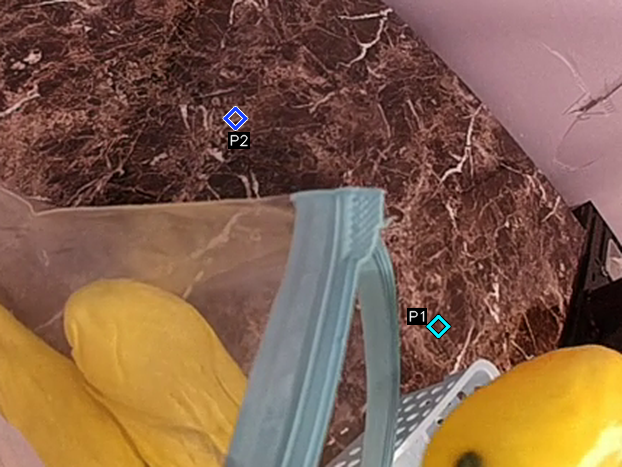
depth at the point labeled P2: 39.5 cm
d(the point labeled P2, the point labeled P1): 24.3 cm
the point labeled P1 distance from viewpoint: 41.3 cm
